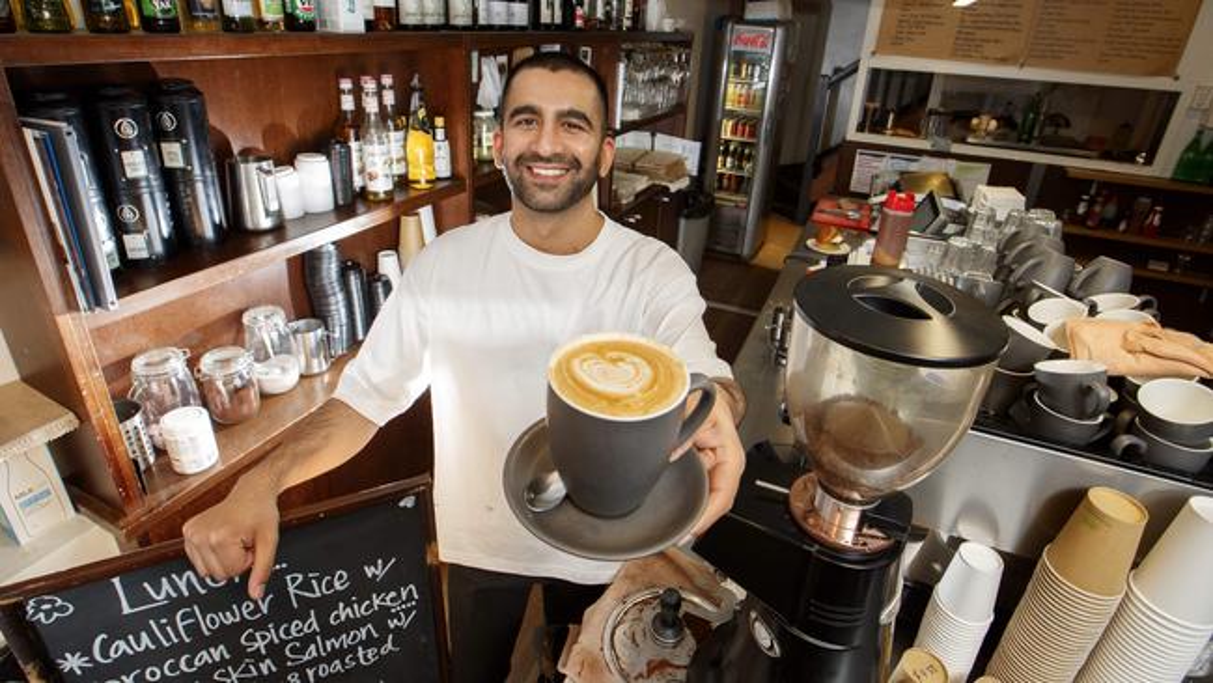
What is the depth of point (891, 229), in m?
2.50
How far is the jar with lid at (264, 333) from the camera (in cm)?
186.3
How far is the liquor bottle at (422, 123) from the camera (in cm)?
218.9
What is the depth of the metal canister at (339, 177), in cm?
190.8
